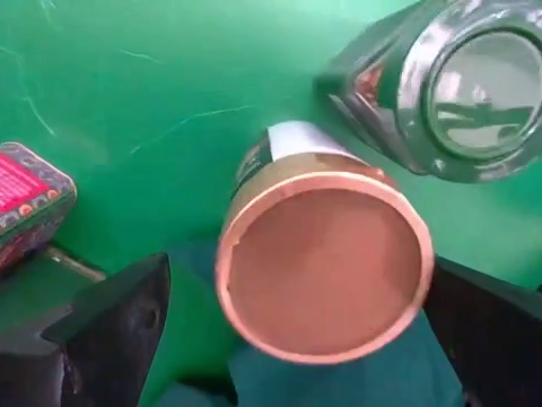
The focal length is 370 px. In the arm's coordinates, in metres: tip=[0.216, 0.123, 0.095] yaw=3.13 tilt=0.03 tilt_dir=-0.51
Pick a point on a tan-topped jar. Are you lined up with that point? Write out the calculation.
Tan-topped jar: pixel (323, 267)
Going straight down, the gripper lands at: (299, 267)
Error right in the picture ≈ 0.007 m
Error up in the picture ≈ 0.004 m
Picture right, in the arm's axes = (cos(yaw), sin(yaw)) = (cos(3.13), sin(3.13)) = (-1.000, 0.012)
Picture up, in the arm's axes = (-sin(yaw), cos(yaw)) = (-0.012, -1.000)
Move = error right · picture right + error up · picture up = 0.007 · (-1.000, 0.012) + 0.004 · (-0.012, -1.000) = (-0.007, -0.004) m
Goal = tip + move = (0.216, 0.123) + (-0.007, -0.004) = (0.209, 0.119) m
Length of the move = √((-0.007)² + (-0.004)²) = 0.008 m
Lined up (within 0.02 m)? 0.008 < 0.02, so yes
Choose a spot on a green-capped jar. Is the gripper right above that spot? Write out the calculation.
Green-capped jar: pixel (454, 83)
Going straight down, the gripper lands at: (299, 267)
Error right in the picture ≈ 0.035 m
Error up in the picture ≈ 0.052 m
Picture right, in the arm's axes = (cos(yaw), sin(yaw)) = (cos(3.13), sin(3.13)) = (-1.000, 0.012)
Picture up, in the arm's axes = (-sin(yaw), cos(yaw)) = (-0.012, -1.000)
Move = error right · picture right + error up · picture up = 0.035 · (-1.000, 0.012) + 0.052 · (-0.012, -1.000) = (-0.036, -0.052) m
Goal = tip + move = (0.216, 0.123) + (-0.036, -0.052) = (0.180, 0.071) m
Length of the move = √((-0.036)² + (-0.052)²) = 0.063 m
Lined up (within 0.02 m)? 0.063 ≥ 0.02, so no
